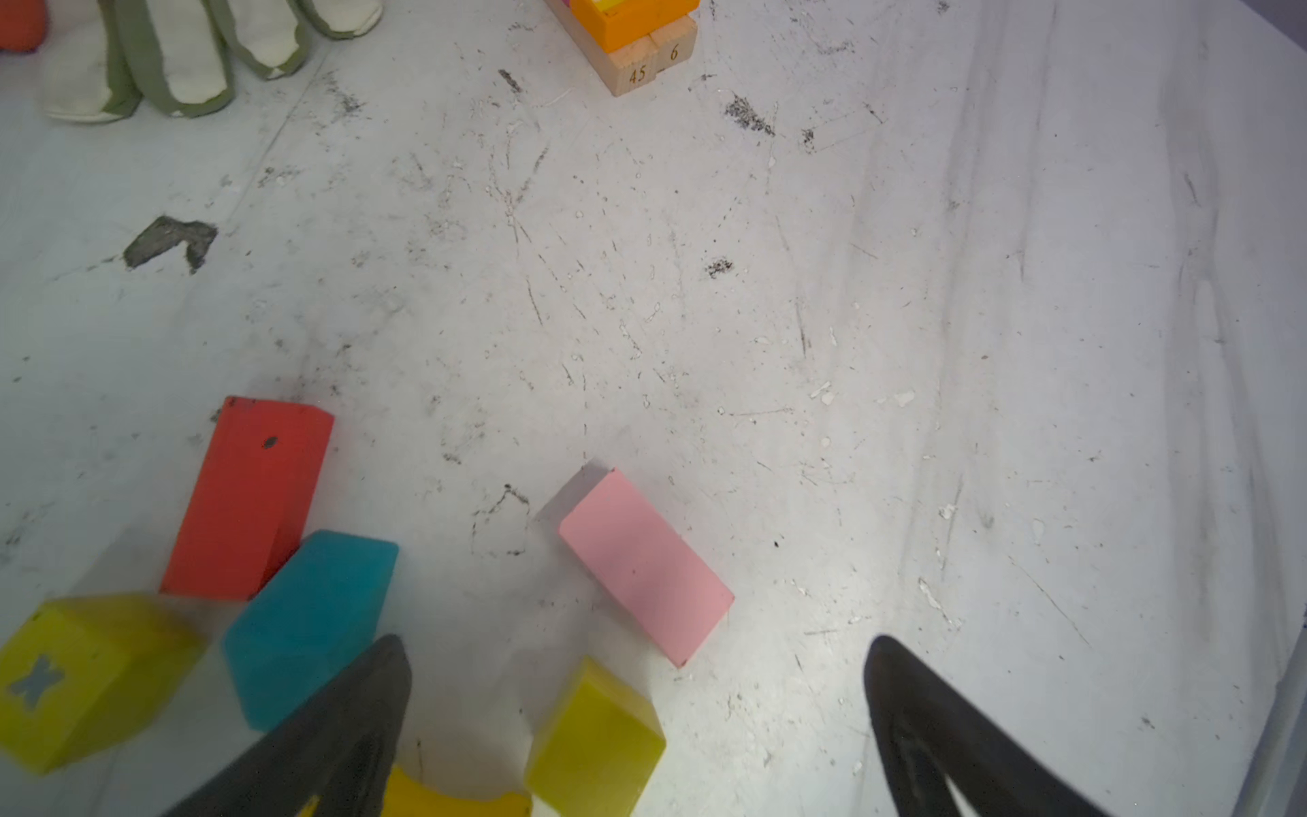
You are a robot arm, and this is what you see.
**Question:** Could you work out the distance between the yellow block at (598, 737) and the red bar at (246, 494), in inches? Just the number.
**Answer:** 5.2

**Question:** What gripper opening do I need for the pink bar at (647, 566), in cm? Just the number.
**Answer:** 3.0

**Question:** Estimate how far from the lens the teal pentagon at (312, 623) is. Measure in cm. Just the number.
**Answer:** 13.4

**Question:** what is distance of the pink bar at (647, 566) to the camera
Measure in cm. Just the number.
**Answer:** 15.8

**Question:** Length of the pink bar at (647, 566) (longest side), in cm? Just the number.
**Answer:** 7.1

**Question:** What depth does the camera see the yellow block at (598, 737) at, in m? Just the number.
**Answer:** 0.129

